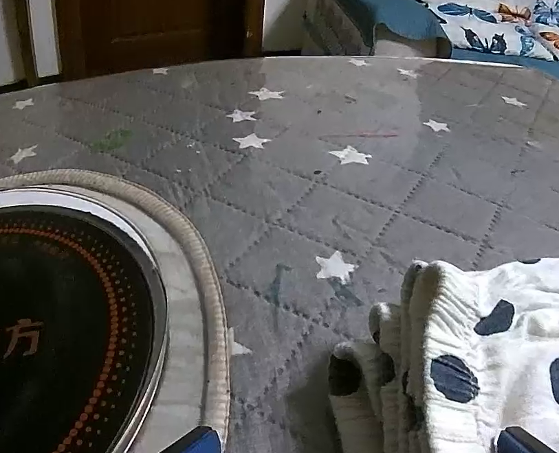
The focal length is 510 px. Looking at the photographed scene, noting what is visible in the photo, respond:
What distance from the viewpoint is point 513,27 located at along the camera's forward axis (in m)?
1.78

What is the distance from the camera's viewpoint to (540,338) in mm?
166

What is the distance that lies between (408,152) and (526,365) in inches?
8.87

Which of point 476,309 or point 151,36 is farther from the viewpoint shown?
point 151,36

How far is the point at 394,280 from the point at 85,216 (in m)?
0.18

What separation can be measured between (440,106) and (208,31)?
1.98m

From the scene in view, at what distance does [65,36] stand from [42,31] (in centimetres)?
10.3

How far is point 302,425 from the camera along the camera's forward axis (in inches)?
7.06

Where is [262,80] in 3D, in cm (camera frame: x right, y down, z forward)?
(-1.8, -13.4, 45.6)

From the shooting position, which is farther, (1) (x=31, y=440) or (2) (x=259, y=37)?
(2) (x=259, y=37)

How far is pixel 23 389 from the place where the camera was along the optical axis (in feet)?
0.64

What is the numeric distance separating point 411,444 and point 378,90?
372 mm

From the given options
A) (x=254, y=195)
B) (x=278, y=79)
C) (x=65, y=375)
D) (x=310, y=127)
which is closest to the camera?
(x=65, y=375)

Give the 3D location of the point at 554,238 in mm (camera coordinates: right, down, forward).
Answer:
(168, 3, 284)

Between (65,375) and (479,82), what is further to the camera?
(479,82)

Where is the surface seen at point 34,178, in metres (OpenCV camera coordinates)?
(-0.169, -0.039, 0.324)

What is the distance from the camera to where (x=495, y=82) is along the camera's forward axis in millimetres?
506

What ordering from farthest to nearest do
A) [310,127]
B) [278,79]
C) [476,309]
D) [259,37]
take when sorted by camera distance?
[259,37] > [278,79] > [310,127] > [476,309]

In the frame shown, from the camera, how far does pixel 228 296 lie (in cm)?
23.7

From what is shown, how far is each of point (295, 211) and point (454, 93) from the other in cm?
26.1

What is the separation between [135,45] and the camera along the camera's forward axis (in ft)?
7.04

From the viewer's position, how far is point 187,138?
0.36 meters

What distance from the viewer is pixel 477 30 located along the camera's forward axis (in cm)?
172.4
